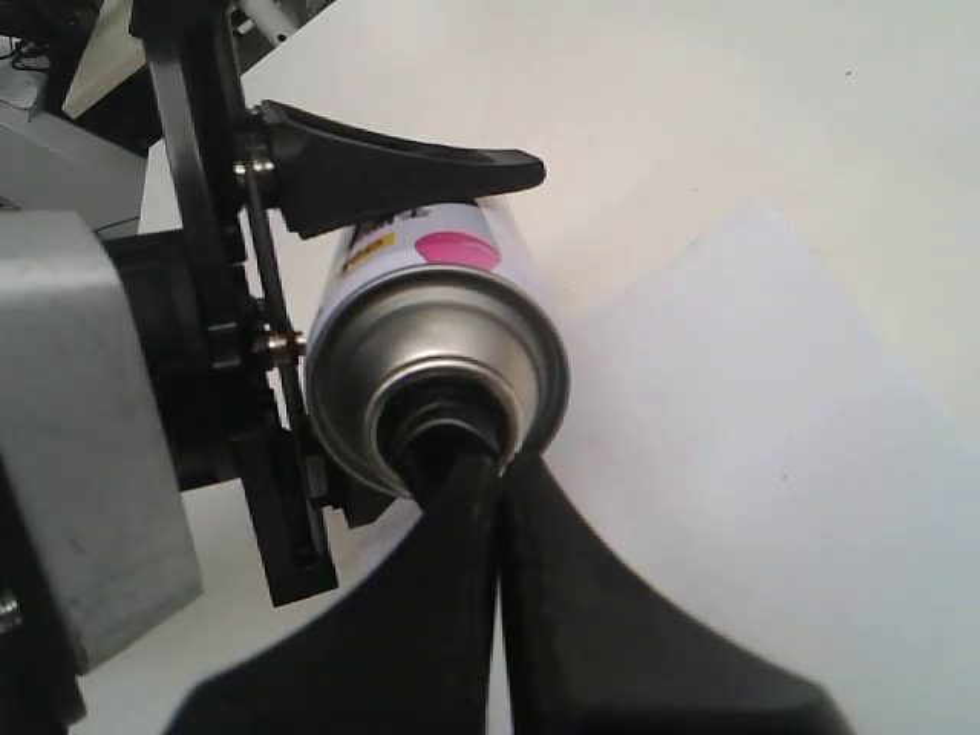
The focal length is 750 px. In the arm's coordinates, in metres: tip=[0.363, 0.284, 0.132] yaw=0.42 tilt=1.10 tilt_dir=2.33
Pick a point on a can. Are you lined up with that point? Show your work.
Can: at (434, 333)
Spot straight below the gripper: (757, 718)
Offset right in the image ≈ -0.020 m
Offset up in the image ≈ 0.055 m
Image right, in the arm's axes = (cos(yaw), sin(yaw)) = (cos(0.42), sin(0.42)) = (0.913, 0.408)
Image up, in the arm's axes = (-sin(yaw), cos(yaw)) = (-0.408, 0.913)
Move = offset right × image right + offset up × image up = -0.020 × (0.913, 0.408) + 0.055 × (-0.408, 0.913) = (-0.041, 0.042) m
New position = tip + move = (0.363, 0.284) + (-0.041, 0.042) = (0.322, 0.326) m
Length of the move = √((-0.041)² + 0.042²) = 0.059 m
Lined up (within 0.02 m)? 0.059 ≥ 0.02, so no
